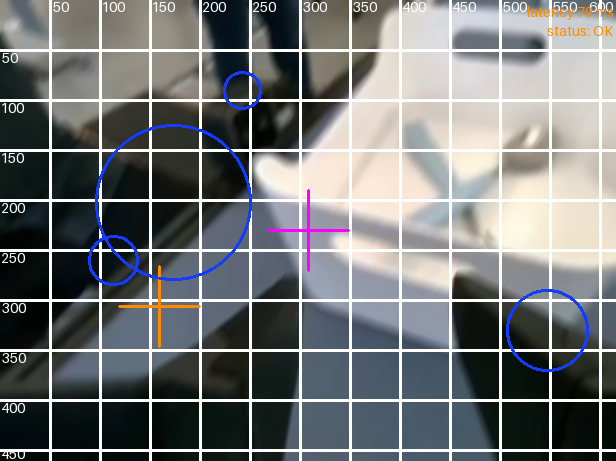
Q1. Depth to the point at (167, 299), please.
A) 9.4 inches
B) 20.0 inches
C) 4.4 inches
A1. A

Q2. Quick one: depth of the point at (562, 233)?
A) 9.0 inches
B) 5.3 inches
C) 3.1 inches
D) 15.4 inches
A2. A

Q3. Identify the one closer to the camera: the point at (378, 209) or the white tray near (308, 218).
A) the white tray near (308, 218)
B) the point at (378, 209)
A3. A

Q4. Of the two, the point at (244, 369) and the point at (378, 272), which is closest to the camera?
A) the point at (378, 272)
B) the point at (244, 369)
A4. B

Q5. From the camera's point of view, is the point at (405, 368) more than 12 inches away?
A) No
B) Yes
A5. A

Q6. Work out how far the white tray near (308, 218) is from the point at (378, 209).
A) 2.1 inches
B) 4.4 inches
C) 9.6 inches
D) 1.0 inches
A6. B

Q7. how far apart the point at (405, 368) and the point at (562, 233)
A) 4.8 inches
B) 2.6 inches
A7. A

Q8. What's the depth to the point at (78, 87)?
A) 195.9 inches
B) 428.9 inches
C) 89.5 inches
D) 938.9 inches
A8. C

